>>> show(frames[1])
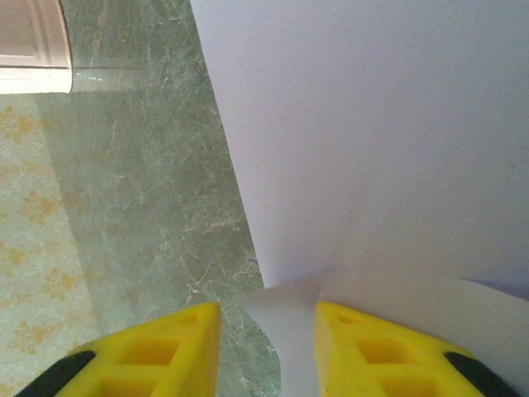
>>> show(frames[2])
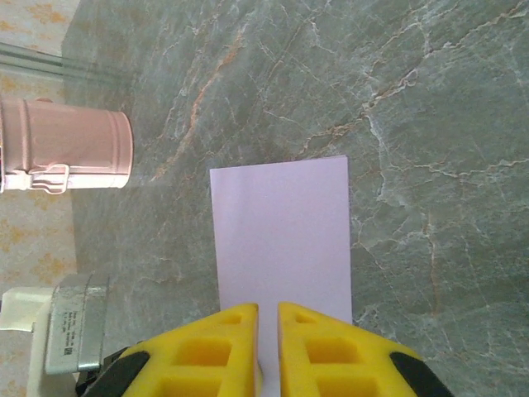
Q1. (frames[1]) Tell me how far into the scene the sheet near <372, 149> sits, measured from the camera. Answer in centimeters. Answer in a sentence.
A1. From the lens, the sheet near <372, 149> is about 7.1 centimeters away.

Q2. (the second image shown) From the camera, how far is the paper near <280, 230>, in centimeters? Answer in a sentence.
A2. Along the camera's viewing axis, the paper near <280, 230> is 19.3 centimeters out.

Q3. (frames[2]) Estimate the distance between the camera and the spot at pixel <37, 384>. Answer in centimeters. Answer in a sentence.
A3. Looking through the camera, the spot at pixel <37, 384> is about 16.0 centimeters away.

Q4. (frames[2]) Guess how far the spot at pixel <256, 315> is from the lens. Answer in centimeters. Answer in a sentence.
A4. The camera's distance to the spot at pixel <256, 315> comes out to 8.2 centimeters.

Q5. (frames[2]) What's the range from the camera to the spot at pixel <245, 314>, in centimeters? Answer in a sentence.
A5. The estimated depth of the spot at pixel <245, 314> from the camera is 8.1 centimeters.

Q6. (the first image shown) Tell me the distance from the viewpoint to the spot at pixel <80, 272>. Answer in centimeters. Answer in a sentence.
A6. The estimated depth of the spot at pixel <80, 272> from the camera is 57.2 centimeters.

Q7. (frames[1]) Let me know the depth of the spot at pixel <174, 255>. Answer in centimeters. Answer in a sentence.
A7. The spot at pixel <174, 255> lies at roughly 18.0 centimeters from the camera.

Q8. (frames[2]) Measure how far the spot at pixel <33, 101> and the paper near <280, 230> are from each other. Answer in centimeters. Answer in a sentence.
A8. The actual distance between the spot at pixel <33, 101> and the paper near <280, 230> is close to 28.9 centimeters.

